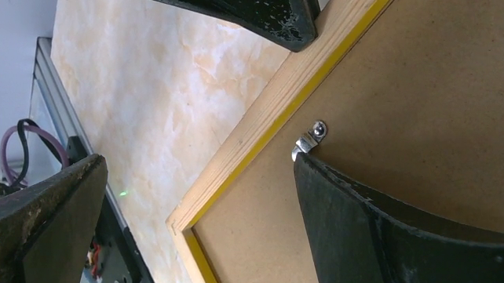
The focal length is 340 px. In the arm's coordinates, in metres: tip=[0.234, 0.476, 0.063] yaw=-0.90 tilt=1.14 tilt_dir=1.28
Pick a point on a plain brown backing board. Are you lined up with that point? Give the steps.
Plain brown backing board: pixel (428, 99)
Where the gripper would land, going straight down: (245, 154)
Error right in the picture ≈ 0.077 m
Error up in the picture ≈ 0.026 m
Picture right, in the arm's axes = (cos(yaw), sin(yaw)) = (cos(-0.90), sin(-0.90)) = (0.622, -0.783)
Picture up, in the arm's axes = (-sin(yaw), cos(yaw)) = (0.783, 0.622)
Move = error right × picture right + error up × picture up = 0.077 × (0.622, -0.783) + 0.026 × (0.783, 0.622) = (0.068, -0.044) m
Target = tip + move = (0.234, 0.476) + (0.068, -0.044) = (0.302, 0.432) m
Length of the move = √(0.068² + (-0.044)²) = 0.081 m
Lined up (within 0.02 m)? 0.081 ≥ 0.02, so no
